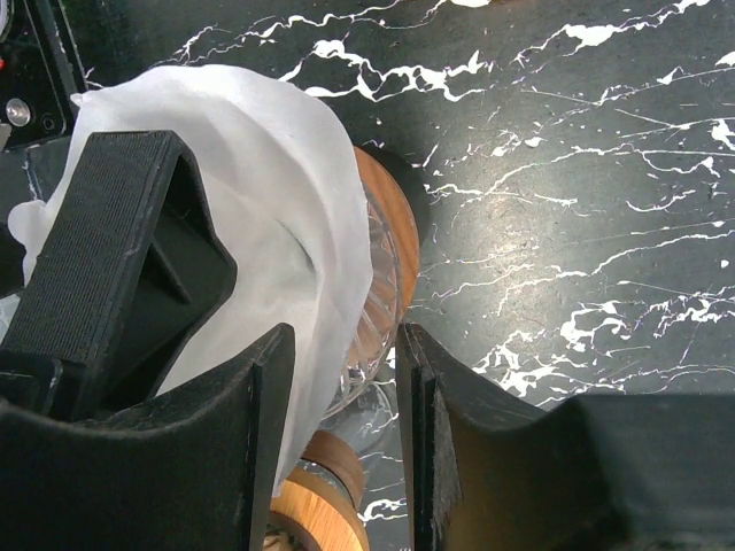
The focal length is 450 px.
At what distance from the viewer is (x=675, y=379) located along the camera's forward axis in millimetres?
313

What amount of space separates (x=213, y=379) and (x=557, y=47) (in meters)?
0.29

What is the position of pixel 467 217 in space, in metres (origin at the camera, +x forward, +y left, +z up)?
(0.310, -0.068, 0.043)

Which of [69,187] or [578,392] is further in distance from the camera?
[578,392]

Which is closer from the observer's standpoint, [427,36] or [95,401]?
[95,401]

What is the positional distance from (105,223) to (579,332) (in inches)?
12.07

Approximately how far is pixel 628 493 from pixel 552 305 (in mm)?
303

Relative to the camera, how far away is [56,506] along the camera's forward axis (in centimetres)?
3.9

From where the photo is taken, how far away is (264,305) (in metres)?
0.17

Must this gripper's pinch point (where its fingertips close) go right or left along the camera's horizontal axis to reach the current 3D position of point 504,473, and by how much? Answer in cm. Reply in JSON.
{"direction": "right", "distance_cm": 2.3}

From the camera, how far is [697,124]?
0.896 ft

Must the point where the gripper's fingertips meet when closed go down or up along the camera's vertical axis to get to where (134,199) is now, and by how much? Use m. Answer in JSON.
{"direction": "up", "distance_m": 0.033}

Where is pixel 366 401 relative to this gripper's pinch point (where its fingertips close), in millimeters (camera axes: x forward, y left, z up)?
(207, -7, -79)

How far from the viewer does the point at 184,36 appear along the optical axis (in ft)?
1.02

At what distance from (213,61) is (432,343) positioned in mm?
286

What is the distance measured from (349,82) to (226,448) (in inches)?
10.88

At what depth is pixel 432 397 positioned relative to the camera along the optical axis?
3.50 inches

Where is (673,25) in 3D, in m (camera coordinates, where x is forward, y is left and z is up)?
(0.263, -0.179, 0.149)

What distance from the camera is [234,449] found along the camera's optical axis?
0.268 feet

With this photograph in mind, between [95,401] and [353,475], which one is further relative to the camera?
[353,475]

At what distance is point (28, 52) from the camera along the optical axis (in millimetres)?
326

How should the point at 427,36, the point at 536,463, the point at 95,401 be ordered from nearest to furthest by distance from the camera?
1. the point at 536,463
2. the point at 95,401
3. the point at 427,36

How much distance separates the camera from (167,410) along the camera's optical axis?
0.07 m

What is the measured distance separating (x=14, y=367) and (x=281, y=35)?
28.7 cm

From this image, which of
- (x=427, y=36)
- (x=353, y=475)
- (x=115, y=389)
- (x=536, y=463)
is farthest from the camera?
(x=427, y=36)

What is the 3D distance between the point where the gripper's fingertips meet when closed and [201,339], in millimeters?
53

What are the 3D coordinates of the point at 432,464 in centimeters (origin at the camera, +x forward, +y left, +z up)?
(8.9, -1.3, -3.6)
